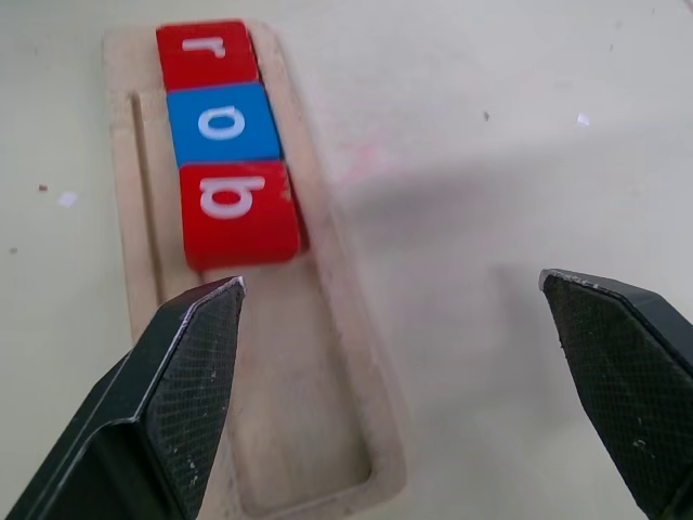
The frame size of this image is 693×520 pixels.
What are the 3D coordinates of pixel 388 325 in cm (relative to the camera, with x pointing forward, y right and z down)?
(11.7, 1.3, 1.8)

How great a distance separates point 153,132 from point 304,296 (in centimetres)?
7.3

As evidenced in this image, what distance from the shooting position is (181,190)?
4.63 inches

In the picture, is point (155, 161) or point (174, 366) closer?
point (174, 366)

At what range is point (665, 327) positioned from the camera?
6.6 centimetres

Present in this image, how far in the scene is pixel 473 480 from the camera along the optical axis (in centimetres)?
10.0

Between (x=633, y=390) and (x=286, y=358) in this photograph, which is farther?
(x=286, y=358)

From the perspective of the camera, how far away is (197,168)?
0.400 ft

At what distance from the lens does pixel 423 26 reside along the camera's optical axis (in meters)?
0.167

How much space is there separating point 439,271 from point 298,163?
0.055m

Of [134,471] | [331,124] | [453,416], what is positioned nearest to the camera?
[134,471]

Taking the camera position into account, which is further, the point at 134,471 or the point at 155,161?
the point at 155,161

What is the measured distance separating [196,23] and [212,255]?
3.51 inches

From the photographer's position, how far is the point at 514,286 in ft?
0.407

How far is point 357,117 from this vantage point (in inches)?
5.75

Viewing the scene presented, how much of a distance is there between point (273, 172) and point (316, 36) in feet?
0.226

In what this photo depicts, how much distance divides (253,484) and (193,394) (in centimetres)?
4.0

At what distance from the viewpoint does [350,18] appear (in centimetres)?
16.5

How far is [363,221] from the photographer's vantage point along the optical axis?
0.129 metres

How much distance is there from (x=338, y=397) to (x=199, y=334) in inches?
1.82

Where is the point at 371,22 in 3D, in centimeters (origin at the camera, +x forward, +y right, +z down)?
(16.5, 1.2, -9.2)

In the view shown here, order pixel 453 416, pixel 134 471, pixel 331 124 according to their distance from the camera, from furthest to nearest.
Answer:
1. pixel 331 124
2. pixel 453 416
3. pixel 134 471

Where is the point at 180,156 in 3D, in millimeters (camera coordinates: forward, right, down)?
(125, -47, -30)
